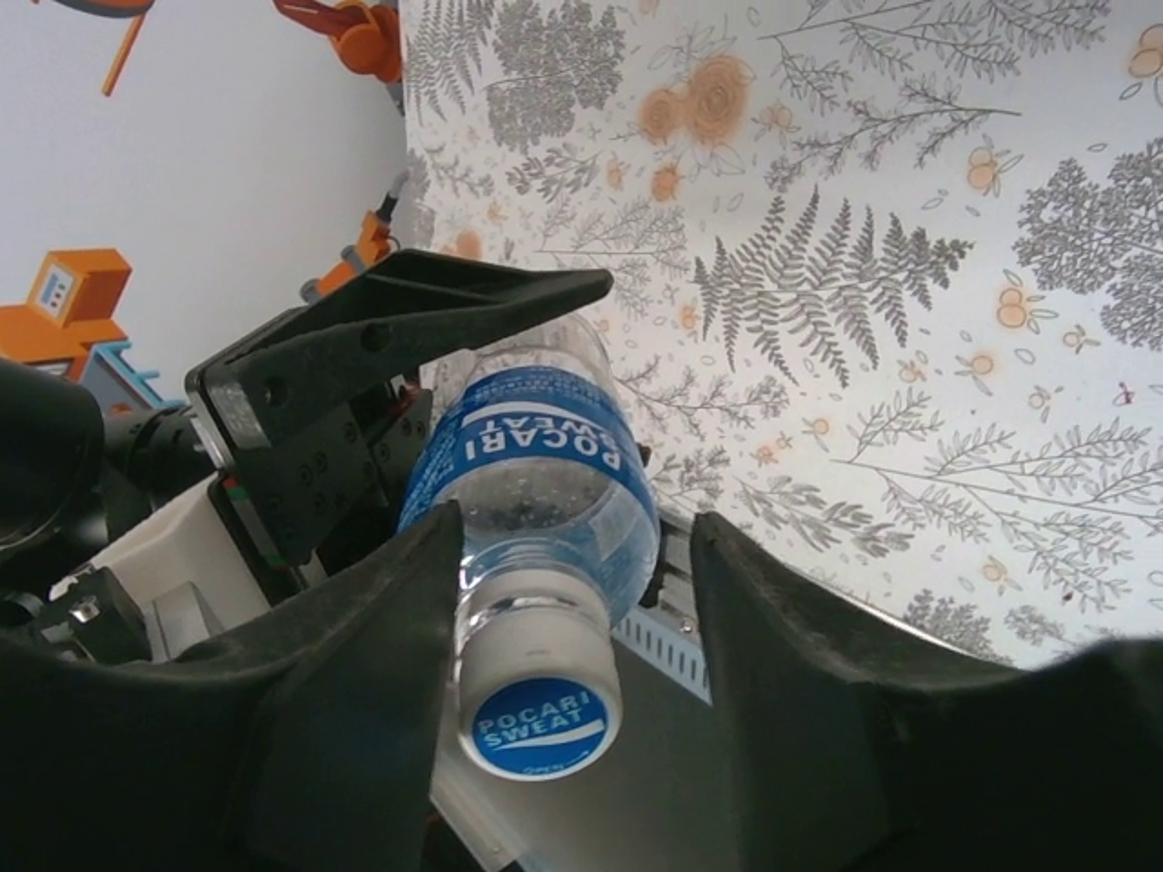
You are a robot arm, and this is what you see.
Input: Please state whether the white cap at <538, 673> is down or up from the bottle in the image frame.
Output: down
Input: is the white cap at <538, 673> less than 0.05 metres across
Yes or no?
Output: yes
